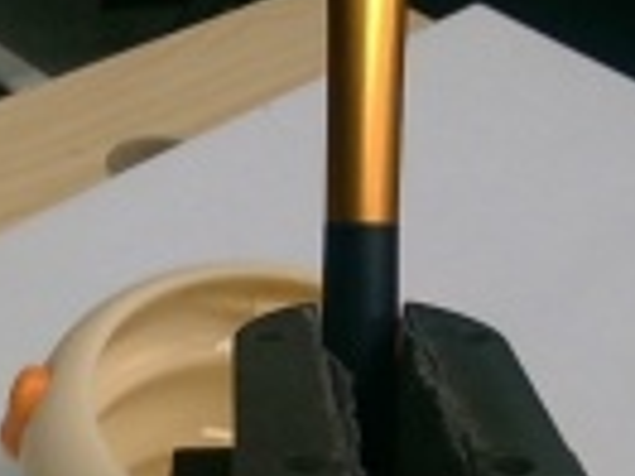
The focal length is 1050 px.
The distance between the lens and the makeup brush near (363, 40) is 3.7in.
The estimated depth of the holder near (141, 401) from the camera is 9.9in.
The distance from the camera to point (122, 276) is 15.1in.
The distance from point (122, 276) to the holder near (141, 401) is 5.4in.
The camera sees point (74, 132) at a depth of 19.3in.
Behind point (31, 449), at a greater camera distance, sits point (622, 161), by 12.6in.
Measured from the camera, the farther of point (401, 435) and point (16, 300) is point (16, 300).
